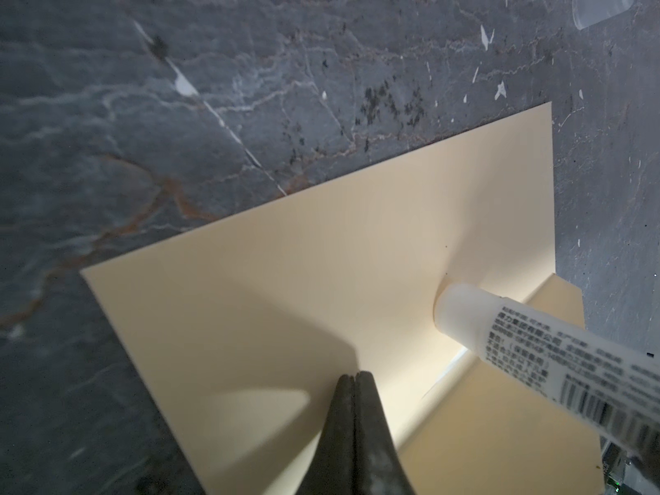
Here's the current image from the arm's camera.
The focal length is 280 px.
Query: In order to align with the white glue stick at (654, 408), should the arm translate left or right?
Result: right
